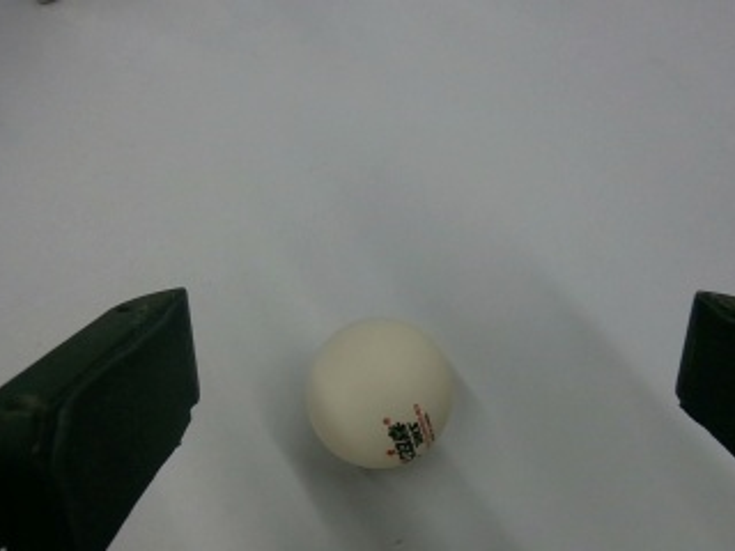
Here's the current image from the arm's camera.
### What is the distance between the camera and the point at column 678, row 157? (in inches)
Approximately 8.1 inches

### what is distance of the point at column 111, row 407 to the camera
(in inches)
Approximately 2.6 inches

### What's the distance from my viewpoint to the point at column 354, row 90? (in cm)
Approximately 21.4 centimetres

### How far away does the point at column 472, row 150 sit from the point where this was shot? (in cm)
Approximately 20.1 centimetres

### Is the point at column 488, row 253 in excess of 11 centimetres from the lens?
Yes

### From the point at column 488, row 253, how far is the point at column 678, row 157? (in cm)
Approximately 10.2 centimetres

